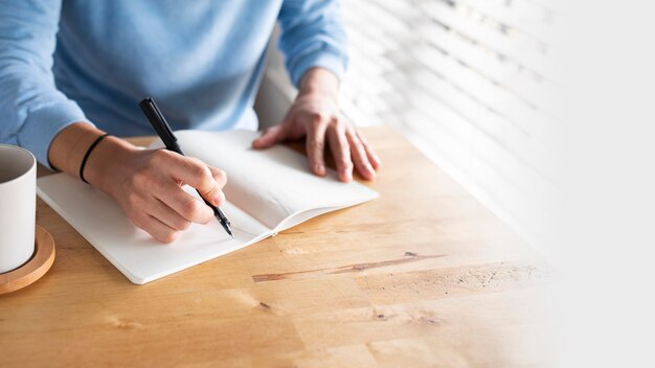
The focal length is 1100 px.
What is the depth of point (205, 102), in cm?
129.2
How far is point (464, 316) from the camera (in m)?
0.851
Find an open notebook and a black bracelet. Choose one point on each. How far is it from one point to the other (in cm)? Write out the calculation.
Open notebook: pixel (247, 206), depth ≈ 97.1 cm
Black bracelet: pixel (87, 156), depth ≈ 96.9 cm
Difference across the image ≈ 14.7 cm
Depth difference = 97.1 - 96.9 = 0.2 cm
Distance = √(difference across the image² + depth difference²) = √(14.7² + 0.2²) = 14.7 cm
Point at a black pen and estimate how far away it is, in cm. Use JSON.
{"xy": [176, 147], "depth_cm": 95.5}
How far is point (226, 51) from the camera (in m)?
1.281
